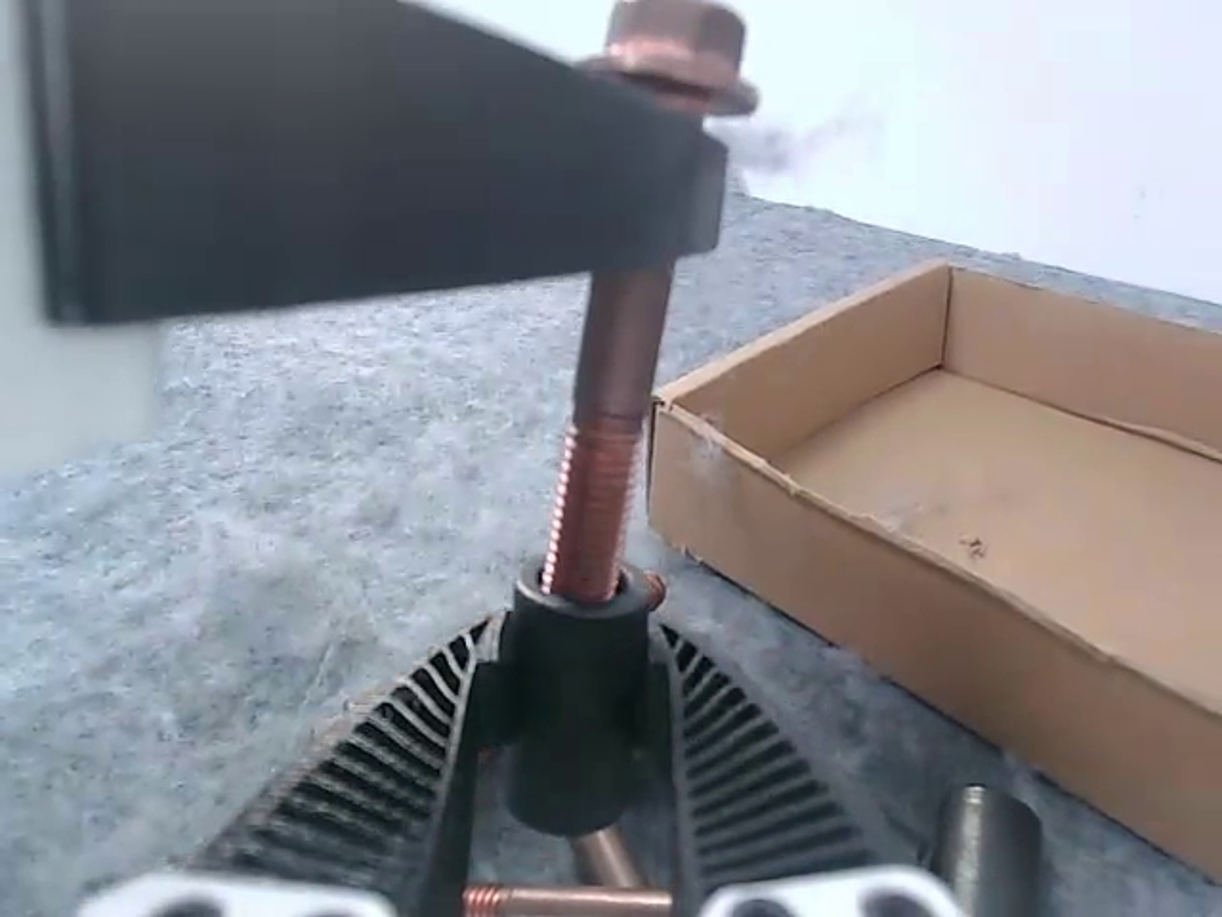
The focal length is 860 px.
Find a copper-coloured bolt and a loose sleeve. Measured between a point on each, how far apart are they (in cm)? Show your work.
Copper-coloured bolt: pixel (608, 402), depth ≈ 10.6 cm
Loose sleeve: pixel (984, 841), depth ≈ 16.1 cm
Offset in the image plane ≈ 10.4 cm
Depth offset = 16.1 − 10.6 = 5.5 cm
Distance = √(offset in the image plane² + depth offset²) = √(10.4² + 5.5²) = 11.8 cm
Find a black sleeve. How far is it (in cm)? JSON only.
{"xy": [575, 717], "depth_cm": 11.2}
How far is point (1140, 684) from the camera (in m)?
0.155
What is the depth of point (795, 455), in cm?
27.8
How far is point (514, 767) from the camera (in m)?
0.118
